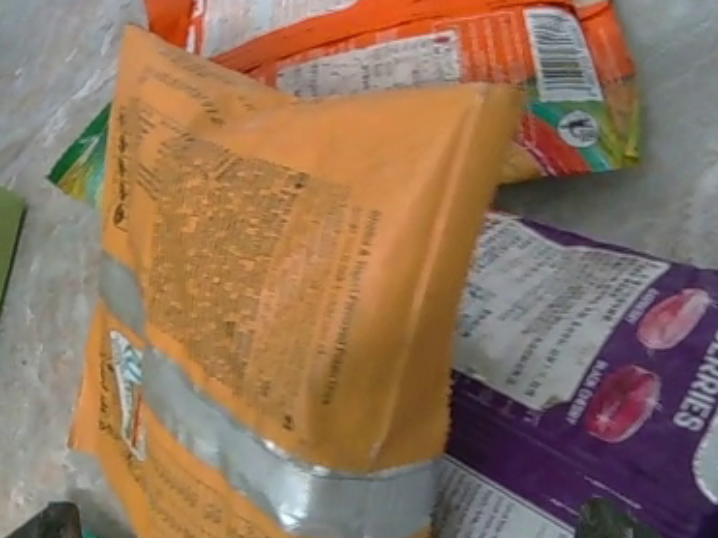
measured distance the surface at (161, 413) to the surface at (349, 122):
82mm
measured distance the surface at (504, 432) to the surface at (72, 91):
340mm
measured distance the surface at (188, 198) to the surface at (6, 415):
221mm
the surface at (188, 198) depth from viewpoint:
160mm
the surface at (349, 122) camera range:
135mm
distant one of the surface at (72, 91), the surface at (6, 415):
The surface at (72, 91)
